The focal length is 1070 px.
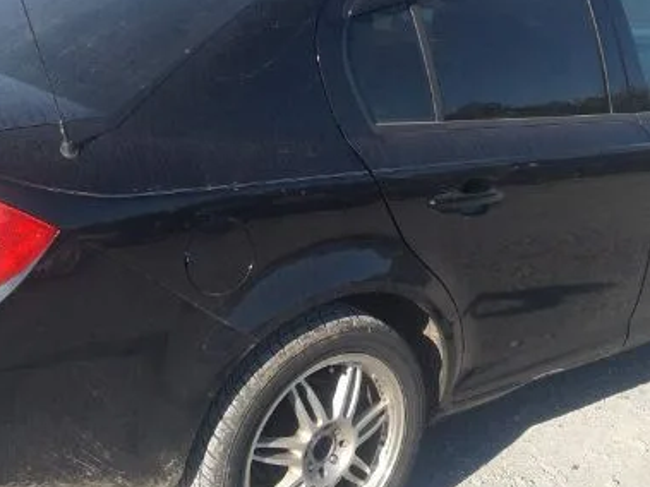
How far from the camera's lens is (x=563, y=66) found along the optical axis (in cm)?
340

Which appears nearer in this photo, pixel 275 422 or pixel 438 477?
pixel 275 422

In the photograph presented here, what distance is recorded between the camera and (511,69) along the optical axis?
3.26 m

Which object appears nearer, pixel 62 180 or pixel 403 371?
pixel 62 180

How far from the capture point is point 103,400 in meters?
2.45

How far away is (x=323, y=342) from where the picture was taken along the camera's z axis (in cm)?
278

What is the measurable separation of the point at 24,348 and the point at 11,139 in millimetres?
474

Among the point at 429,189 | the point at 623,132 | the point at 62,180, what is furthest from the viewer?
the point at 623,132

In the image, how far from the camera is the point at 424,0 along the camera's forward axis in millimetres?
3090

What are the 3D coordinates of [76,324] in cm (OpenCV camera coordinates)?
(-55, 18, 236)

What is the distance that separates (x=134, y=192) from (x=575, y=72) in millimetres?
1643

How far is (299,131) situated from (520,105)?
86cm

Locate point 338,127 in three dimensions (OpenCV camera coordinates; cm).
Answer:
(3, -30, 279)

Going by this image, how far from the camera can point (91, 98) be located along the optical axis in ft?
8.52

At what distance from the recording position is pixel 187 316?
8.20 feet

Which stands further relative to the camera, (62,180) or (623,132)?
(623,132)

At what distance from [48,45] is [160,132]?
58 centimetres

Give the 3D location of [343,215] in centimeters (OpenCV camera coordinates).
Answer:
(5, -7, 273)

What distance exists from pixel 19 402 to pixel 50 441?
0.46 ft

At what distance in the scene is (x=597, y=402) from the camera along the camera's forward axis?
4177 mm

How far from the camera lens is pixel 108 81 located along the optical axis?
265cm

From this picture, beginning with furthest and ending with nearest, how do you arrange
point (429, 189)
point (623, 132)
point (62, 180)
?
point (623, 132) > point (429, 189) > point (62, 180)

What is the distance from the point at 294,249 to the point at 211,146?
327 mm
